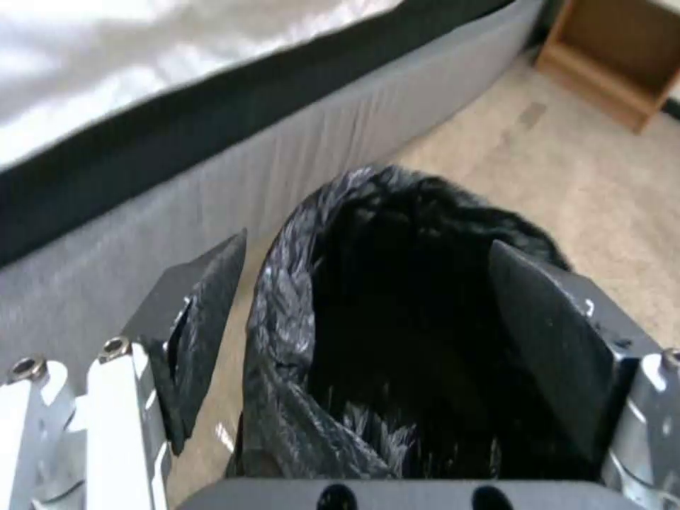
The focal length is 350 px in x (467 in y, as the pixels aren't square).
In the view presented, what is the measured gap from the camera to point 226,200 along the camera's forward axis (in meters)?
0.45

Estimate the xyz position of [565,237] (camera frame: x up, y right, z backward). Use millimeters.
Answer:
(26, 511, -777)

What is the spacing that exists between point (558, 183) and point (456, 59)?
36.7 centimetres

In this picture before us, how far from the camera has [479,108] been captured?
3.301 ft

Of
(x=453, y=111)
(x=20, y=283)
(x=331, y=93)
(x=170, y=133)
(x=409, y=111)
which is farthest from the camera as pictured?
(x=453, y=111)

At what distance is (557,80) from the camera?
1248mm

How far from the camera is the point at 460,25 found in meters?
0.81

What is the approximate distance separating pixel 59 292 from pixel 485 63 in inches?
40.67

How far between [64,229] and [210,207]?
0.512 ft

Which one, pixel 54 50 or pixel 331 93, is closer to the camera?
pixel 54 50

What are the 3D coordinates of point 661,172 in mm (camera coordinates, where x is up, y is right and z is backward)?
(184, 978, -1039)

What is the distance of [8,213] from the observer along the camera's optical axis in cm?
26.3

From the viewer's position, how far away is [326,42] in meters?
0.47

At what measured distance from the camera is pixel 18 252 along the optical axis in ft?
0.93

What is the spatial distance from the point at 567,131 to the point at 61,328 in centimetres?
125.1

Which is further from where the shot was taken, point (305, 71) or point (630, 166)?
point (630, 166)

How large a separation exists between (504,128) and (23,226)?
1036mm

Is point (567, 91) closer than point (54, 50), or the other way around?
point (54, 50)

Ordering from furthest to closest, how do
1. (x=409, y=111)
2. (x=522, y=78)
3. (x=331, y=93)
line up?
(x=522, y=78) → (x=409, y=111) → (x=331, y=93)

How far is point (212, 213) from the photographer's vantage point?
442mm

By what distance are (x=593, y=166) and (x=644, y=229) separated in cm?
18.5

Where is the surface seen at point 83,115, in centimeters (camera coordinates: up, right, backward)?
(7.5, -18.7, -24.6)

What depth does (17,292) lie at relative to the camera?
276 millimetres
